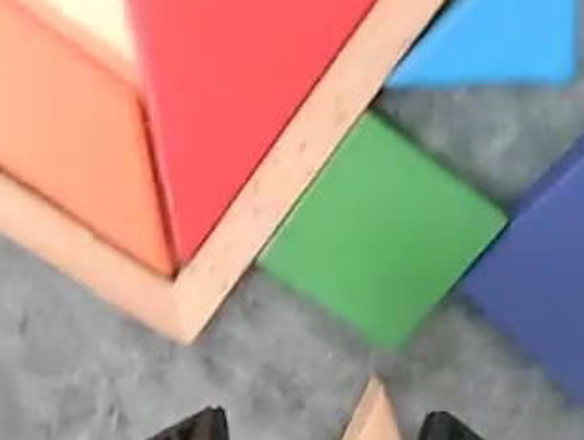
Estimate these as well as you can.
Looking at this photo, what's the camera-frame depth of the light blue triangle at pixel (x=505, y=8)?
16.0 centimetres
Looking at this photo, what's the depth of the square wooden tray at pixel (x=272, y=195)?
16.6 centimetres
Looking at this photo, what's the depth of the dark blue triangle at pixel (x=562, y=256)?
17.7 centimetres
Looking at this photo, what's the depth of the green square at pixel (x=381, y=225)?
16.9 centimetres
